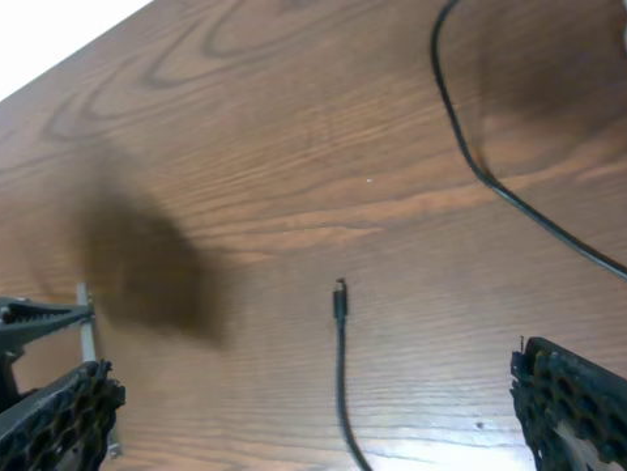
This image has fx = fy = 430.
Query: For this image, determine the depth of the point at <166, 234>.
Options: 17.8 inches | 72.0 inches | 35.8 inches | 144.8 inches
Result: 17.8 inches
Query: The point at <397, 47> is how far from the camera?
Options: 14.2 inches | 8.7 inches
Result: 14.2 inches
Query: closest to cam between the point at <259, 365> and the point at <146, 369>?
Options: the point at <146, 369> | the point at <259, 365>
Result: the point at <259, 365>
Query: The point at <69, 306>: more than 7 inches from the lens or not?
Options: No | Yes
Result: Yes
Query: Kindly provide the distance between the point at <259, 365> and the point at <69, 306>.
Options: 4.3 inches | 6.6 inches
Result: 6.6 inches
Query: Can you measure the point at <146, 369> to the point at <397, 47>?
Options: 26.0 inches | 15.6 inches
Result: 15.6 inches
